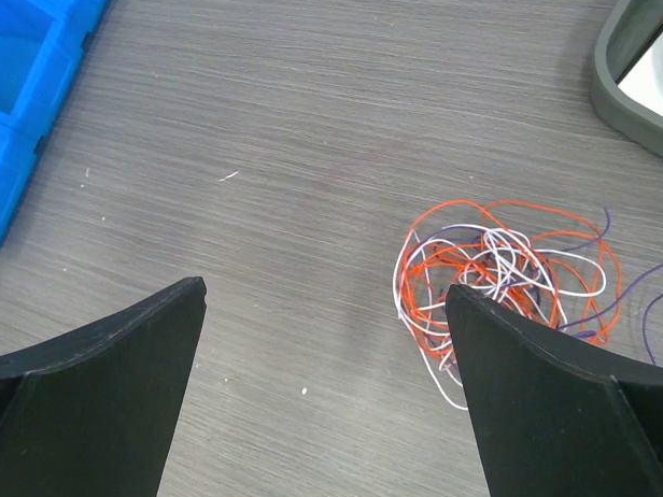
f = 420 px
1. Is the spot at (37, 322) at less than 200 mm from the camera? Return a boolean.
False
2. How far is the spot at (236, 482) from where the picture was taken?
392 mm
3. What's the distance between the spot at (564, 124) and the spot at (37, 322)?
597 mm
4. Please determine how far apart the spot at (236, 482) and the spot at (417, 254) are.
272 mm
5. Now determine: the spot at (3, 100) or the spot at (417, 254), which is farther from the camera?
The spot at (3, 100)
6. Depth-wise, the spot at (551, 325) or the spot at (24, 143): which comes first?
The spot at (551, 325)
7. Is the spot at (564, 124) less than 250 mm away from where the picture was taken? Return a boolean.
False
8. Compute the norm of the vector from the spot at (24, 143) to the spot at (551, 325).
591 mm
